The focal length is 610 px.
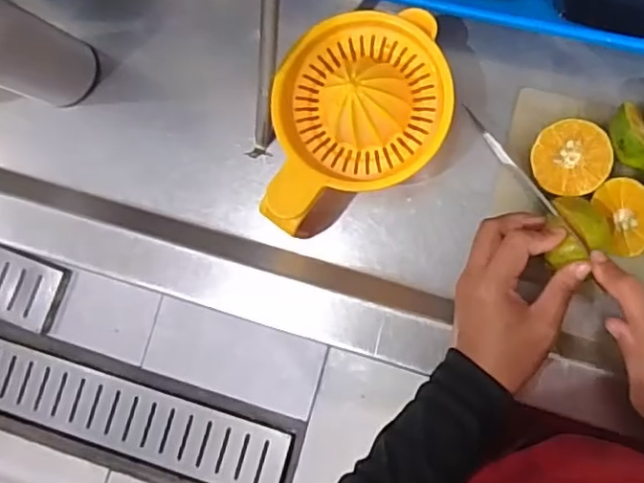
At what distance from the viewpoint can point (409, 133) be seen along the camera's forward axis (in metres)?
0.449

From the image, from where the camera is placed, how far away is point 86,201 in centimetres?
53.7

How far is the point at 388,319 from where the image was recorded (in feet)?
1.550

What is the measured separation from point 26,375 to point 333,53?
121.9 cm

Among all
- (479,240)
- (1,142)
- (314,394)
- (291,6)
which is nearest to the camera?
(479,240)

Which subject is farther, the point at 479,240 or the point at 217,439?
the point at 217,439

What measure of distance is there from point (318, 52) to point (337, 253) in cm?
16.2

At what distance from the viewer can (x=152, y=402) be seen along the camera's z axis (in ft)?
4.615

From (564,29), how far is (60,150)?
42.9 centimetres

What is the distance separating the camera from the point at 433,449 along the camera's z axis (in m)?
0.386

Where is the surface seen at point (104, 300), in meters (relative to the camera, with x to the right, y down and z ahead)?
(-0.451, 0.119, 1.400)

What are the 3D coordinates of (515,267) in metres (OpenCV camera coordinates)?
(0.127, 0.017, 0.386)

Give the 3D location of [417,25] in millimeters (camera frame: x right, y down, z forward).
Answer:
(72, -161, 433)

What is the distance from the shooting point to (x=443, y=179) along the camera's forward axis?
480 mm

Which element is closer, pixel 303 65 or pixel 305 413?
pixel 303 65

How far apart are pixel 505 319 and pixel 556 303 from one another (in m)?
0.038

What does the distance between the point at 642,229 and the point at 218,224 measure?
1.092 ft

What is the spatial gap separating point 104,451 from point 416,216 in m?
1.165

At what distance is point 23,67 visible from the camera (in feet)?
1.642

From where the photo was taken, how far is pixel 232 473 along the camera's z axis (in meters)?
1.357

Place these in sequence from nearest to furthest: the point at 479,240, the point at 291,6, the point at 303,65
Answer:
the point at 479,240, the point at 303,65, the point at 291,6

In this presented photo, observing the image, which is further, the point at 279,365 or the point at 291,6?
the point at 279,365

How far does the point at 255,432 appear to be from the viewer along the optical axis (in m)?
1.352
